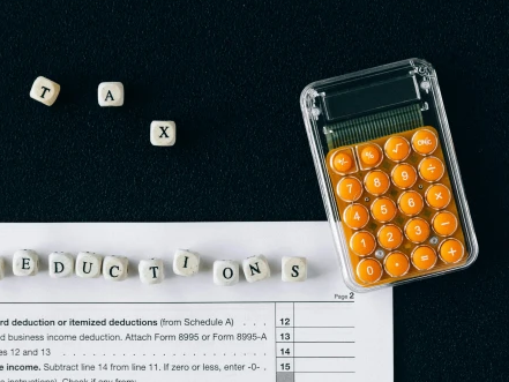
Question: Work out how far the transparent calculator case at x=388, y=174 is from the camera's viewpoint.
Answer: 51.2cm

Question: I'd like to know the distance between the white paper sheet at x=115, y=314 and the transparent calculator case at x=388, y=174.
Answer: 12.5cm

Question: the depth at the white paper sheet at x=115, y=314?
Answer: 52.0cm

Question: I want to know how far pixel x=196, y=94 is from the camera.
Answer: 52.0cm

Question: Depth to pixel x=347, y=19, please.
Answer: 51.8cm

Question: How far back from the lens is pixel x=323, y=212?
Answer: 51.9cm

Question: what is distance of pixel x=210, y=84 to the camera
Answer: 52.0cm

